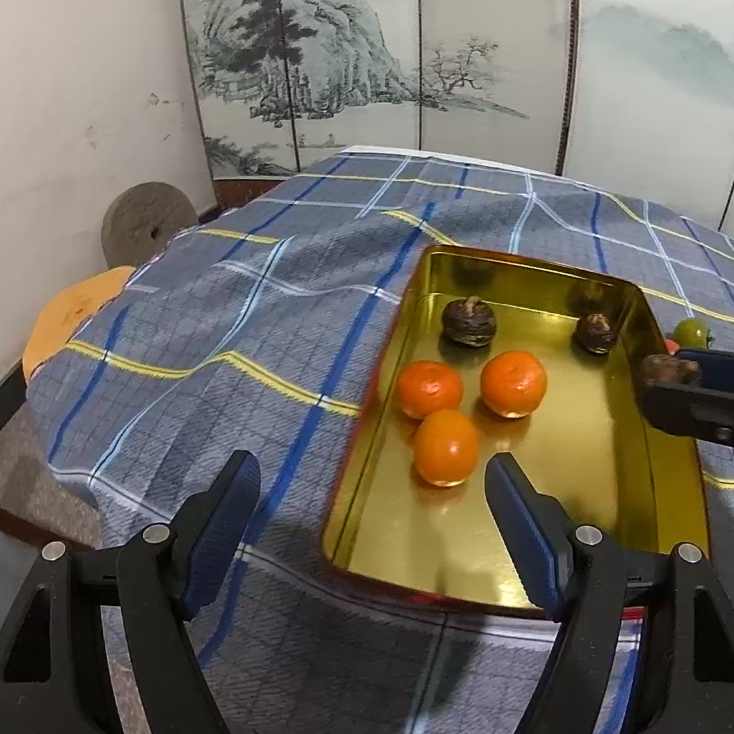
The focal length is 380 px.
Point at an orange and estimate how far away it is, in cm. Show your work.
Position in the image: (512, 378)
Edge pixels: (513, 350), (513, 417)
Size in pixels = 417 - 350 = 67 px
Real size: about 3.9 cm
Distance from the camera = focal length * real size / size in pixels = 380 * 3.9 / 67 = 22.1 cm
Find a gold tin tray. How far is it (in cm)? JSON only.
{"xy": [588, 449], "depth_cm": 20.2}
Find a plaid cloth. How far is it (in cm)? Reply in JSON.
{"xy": [249, 336], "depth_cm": 24.9}
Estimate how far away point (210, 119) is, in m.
1.320
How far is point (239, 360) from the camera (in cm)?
23.3
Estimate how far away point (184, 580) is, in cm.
6.1
